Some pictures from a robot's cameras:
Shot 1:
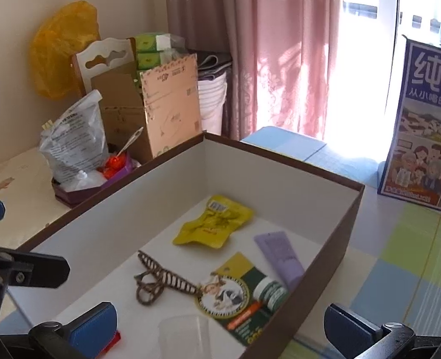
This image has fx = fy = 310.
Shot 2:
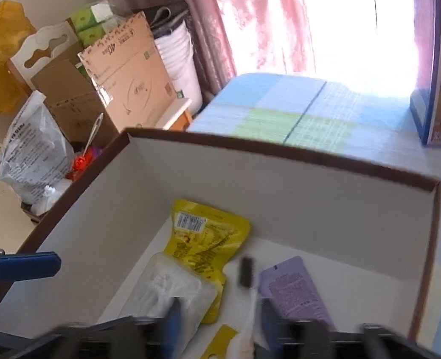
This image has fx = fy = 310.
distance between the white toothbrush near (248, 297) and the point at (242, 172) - 4.0 in.
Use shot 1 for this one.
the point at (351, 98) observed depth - 50.3 in.
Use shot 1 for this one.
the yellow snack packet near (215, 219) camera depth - 17.7 in.
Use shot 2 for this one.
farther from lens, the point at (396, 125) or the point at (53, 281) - The point at (396, 125).
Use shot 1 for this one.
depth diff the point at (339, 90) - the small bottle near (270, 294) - 37.8 in.
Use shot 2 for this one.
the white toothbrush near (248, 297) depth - 9.7 in.
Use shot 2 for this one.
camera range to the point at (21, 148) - 32.8 in.
